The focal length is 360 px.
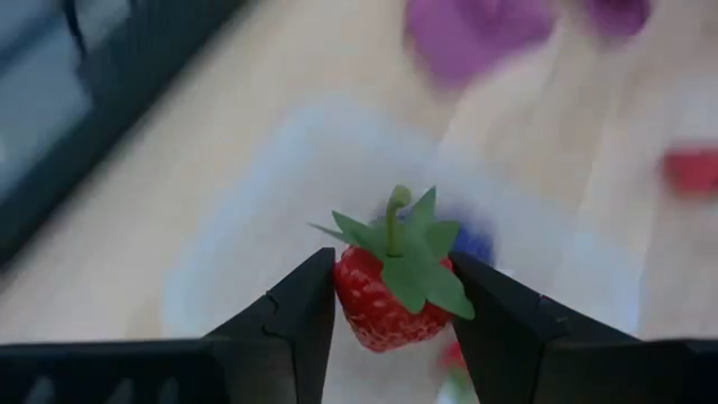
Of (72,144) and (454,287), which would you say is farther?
(72,144)

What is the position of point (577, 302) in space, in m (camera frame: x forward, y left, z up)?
(0.201, -0.120, -0.054)

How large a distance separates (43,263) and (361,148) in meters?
0.177

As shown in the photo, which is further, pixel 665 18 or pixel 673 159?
pixel 665 18

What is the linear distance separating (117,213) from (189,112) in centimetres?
7.0

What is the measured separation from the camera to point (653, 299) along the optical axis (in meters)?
0.205

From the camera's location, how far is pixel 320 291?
77 mm

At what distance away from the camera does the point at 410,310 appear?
0.082 metres

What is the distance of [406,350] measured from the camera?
0.604 ft

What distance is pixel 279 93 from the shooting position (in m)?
0.227

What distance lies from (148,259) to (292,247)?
0.241 ft

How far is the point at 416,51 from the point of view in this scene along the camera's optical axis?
24.8cm

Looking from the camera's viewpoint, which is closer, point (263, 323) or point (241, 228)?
point (263, 323)

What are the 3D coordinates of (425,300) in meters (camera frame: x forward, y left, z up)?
(0.081, -0.014, -0.021)

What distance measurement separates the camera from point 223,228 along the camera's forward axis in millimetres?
195

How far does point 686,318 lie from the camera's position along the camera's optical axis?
203 millimetres

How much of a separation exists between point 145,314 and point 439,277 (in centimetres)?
16.1

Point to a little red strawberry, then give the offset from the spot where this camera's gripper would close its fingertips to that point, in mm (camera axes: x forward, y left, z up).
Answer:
[384,294], offset (-26, 5, -1)
